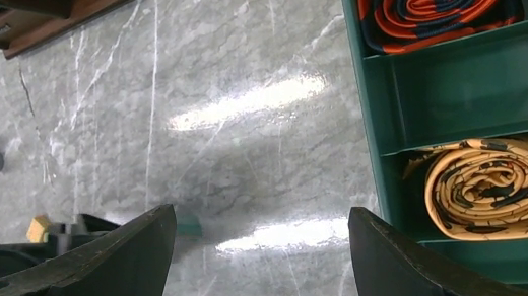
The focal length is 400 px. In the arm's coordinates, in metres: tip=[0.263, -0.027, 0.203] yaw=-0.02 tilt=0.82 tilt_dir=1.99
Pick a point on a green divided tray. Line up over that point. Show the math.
Green divided tray: pixel (515, 79)
Where the gripper would land: (367, 153)
Gap right in the picture ≈ 0.100 m
Gap up in the picture ≈ 0.057 m
Picture right, in the arm's axes = (cos(yaw), sin(yaw)) = (cos(-0.02), sin(-0.02)) = (1.000, -0.020)
Picture up, in the arm's axes = (-sin(yaw), cos(yaw)) = (0.020, 1.000)
Move = gap right · picture right + gap up · picture up = 0.100 · (1.000, -0.020) + 0.057 · (0.020, 1.000) = (0.101, 0.055) m
Target = tip + move = (0.263, -0.027) + (0.101, 0.055) = (0.364, 0.028) m
Length of the move = √(0.101² + 0.055²) = 0.115 m
Lined up before the move (within 0.02 m)? 0.115 ≥ 0.02, so no
